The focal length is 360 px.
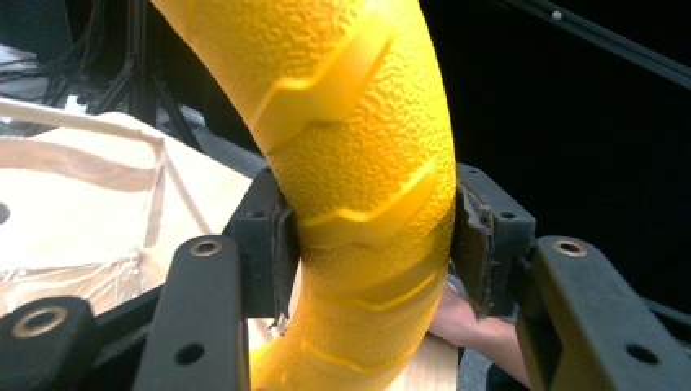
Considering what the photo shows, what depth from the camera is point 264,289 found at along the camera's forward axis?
8.0cm

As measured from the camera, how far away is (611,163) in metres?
1.168

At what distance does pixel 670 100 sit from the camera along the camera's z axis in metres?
1.032

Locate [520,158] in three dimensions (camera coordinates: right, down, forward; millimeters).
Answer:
(617, -131, 1243)

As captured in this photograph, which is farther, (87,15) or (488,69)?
(87,15)

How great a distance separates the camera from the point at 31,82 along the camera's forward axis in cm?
153.9

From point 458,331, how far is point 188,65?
153.9 centimetres

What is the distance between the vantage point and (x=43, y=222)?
371 millimetres

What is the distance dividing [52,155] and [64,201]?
0.201 meters

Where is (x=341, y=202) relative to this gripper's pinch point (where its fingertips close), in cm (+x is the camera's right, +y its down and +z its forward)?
(-0.6, 0.6, -2.9)

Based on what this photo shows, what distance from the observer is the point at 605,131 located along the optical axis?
1.123 meters

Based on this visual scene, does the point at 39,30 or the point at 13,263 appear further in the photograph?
the point at 39,30

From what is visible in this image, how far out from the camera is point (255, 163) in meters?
1.736

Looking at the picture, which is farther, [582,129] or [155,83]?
[155,83]

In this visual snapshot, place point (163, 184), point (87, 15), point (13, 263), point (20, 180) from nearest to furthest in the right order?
point (163, 184)
point (13, 263)
point (20, 180)
point (87, 15)

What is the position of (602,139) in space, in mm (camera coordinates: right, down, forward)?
(831, -184, 1138)

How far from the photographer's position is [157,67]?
142.3cm

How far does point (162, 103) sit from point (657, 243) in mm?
1988

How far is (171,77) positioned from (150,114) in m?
0.191

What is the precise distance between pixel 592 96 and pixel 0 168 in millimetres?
1334

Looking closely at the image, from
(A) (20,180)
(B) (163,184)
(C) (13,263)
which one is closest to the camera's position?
(B) (163,184)

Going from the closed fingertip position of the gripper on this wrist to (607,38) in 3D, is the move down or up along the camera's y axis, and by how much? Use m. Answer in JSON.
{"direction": "up", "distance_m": 0.433}

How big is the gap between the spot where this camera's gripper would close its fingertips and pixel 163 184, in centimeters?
22.4

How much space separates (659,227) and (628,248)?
0.122m

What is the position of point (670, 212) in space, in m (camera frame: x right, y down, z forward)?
(1.106, 0.057, 1.195)

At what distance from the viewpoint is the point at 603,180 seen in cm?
120.4

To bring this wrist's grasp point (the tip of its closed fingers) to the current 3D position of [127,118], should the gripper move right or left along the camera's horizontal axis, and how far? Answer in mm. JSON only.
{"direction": "left", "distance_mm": 357}
